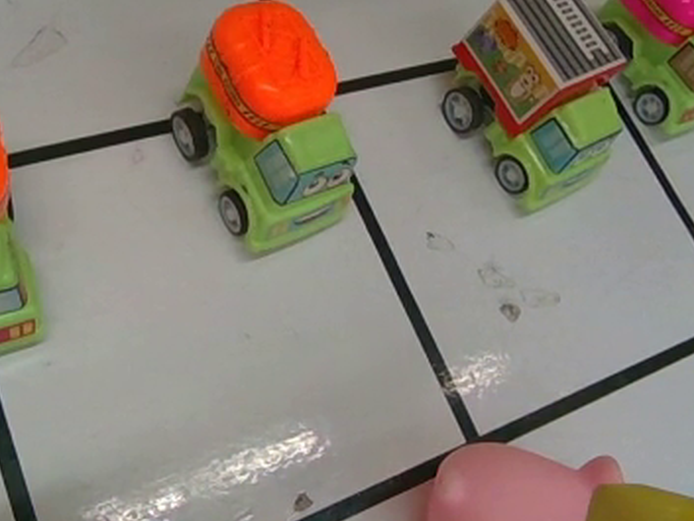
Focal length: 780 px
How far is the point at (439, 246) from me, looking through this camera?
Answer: ~207 mm
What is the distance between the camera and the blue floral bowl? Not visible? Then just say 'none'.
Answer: none
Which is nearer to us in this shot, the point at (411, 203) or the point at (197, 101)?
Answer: the point at (197, 101)
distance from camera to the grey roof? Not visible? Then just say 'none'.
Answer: ~200 mm
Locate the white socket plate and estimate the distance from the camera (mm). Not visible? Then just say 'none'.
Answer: none
